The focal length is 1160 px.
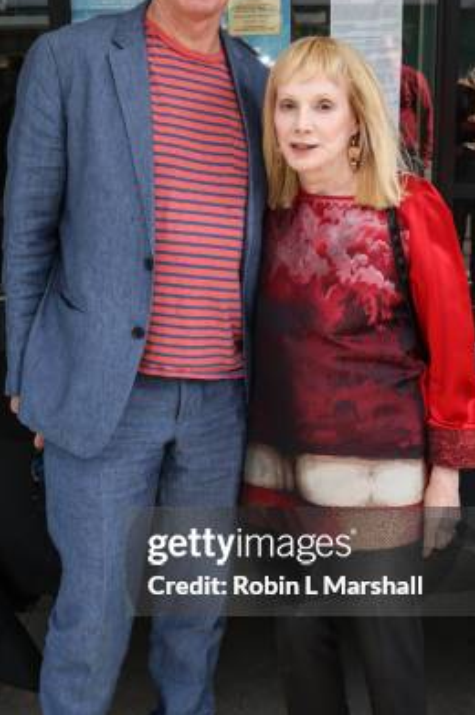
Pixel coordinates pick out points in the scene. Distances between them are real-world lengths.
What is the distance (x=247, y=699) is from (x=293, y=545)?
887 millimetres

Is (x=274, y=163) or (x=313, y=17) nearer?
(x=274, y=163)

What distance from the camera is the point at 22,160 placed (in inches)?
84.1

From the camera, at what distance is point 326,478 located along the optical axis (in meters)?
2.16

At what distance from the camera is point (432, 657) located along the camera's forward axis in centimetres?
318

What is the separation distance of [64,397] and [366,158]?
2.33 ft

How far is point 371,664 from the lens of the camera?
7.35 ft

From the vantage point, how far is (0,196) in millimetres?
4218

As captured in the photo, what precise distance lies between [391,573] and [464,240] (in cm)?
227

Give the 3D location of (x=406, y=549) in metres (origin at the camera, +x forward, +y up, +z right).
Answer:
(2.18, -0.36, 0.32)

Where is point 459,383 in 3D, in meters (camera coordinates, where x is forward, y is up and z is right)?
(2.11, -0.05, 0.40)

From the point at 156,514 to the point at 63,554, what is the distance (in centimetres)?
20

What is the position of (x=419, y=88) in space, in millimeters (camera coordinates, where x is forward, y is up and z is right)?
(4072, 936, 633)

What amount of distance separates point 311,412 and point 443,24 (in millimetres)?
2295

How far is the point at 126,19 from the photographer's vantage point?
219cm

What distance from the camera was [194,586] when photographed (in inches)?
97.4

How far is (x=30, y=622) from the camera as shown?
11.1 feet

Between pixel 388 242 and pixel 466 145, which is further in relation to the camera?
pixel 466 145

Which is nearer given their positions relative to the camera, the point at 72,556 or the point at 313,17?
the point at 72,556

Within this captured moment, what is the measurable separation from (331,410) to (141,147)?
1.94 ft

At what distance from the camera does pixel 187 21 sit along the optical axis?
2.17m
